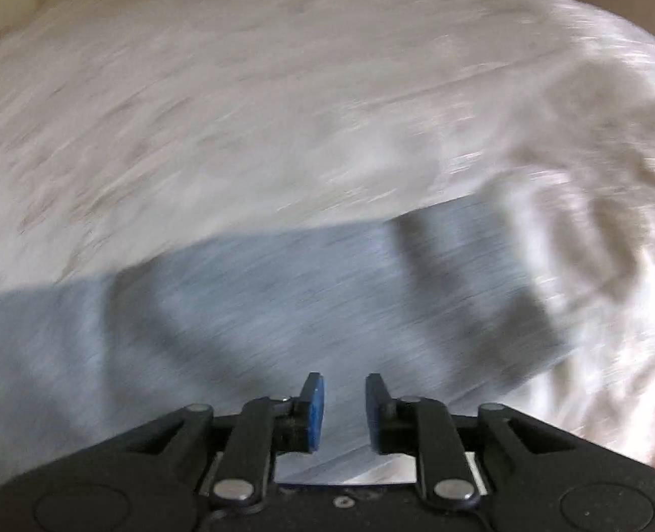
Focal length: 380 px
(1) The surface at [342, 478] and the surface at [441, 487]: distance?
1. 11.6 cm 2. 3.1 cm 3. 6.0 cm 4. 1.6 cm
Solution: 1.
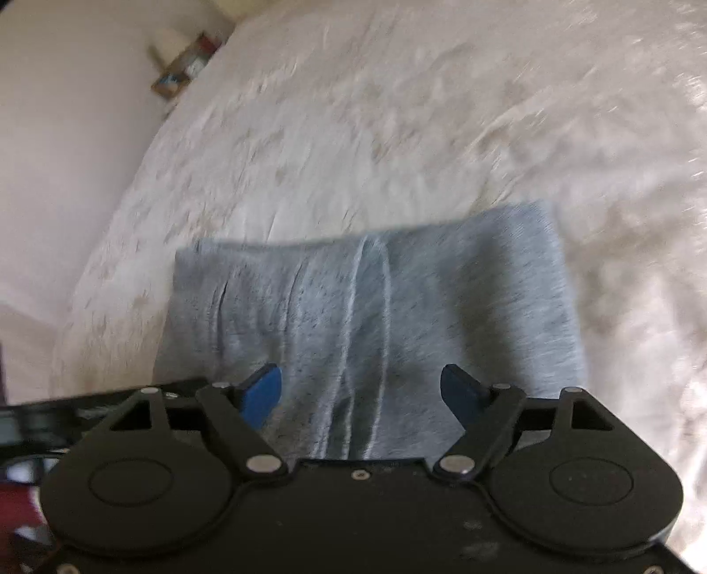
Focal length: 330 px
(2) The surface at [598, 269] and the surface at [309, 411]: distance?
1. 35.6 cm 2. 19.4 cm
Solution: 2.
